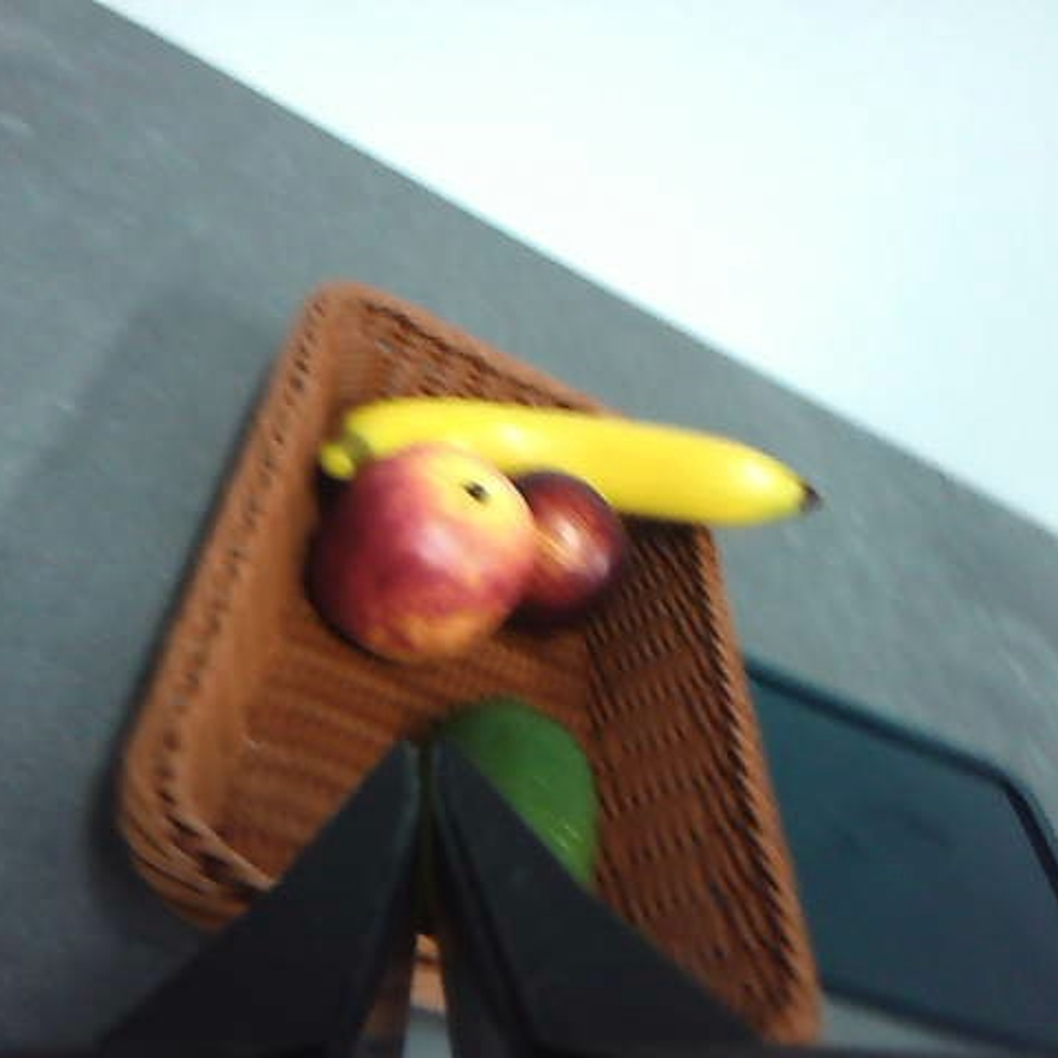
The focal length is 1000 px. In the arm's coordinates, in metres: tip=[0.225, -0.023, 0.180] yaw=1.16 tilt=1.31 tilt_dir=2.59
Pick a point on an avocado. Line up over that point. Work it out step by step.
Avocado: pixel (534, 783)
Spot straight below the gripper: below the picture
Error right in the picture ≈ 0.082 m
Error up in the picture ≈ 0.096 m
Picture right, in the arm's axes = (cos(yaw), sin(yaw)) = (cos(1.16), sin(1.16)) = (0.399, 0.917)
Picture up, in the arm's axes = (-sin(yaw), cos(yaw)) = (-0.917, 0.399)
Move = error right * picture right + error up * picture up = 0.082 * (0.399, 0.917) + 0.096 * (-0.917, 0.399) = (-0.055, 0.113) m
Goal = tip + move = (0.225, -0.023) + (-0.055, 0.113) = (0.170, 0.090) m
Length of the move = sqrt((-0.055)^2 + 0.113^2) = 0.126 m
Already lined up (within 0.02 m)? 0.126 >= 0.02, so no
